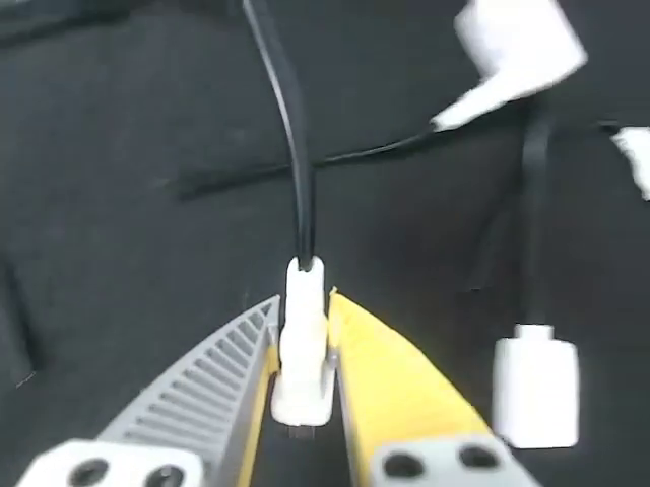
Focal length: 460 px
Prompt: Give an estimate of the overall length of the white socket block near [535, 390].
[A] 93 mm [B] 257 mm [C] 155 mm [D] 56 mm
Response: [D] 56 mm

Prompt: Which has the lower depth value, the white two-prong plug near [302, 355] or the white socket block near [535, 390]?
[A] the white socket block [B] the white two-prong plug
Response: [B] the white two-prong plug

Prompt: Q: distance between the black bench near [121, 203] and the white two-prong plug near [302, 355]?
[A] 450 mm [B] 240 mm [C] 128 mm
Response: [C] 128 mm

